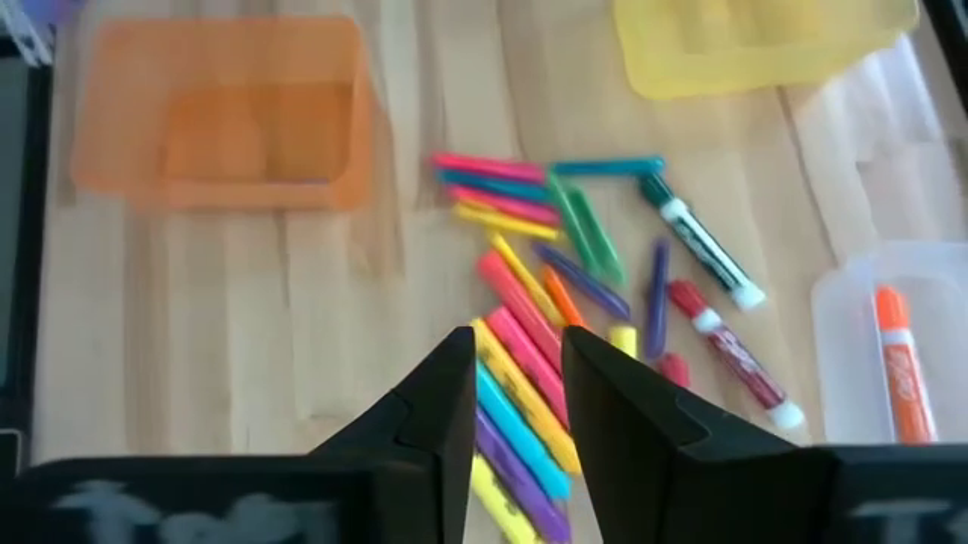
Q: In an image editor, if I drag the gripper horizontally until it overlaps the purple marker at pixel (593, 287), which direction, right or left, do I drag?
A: right
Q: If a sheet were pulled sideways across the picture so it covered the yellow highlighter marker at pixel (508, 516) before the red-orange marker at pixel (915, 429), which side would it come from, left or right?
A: left
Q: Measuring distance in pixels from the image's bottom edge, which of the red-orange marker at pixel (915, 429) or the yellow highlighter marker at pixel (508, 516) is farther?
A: the red-orange marker
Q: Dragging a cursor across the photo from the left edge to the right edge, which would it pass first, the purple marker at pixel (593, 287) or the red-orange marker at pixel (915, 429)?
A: the purple marker
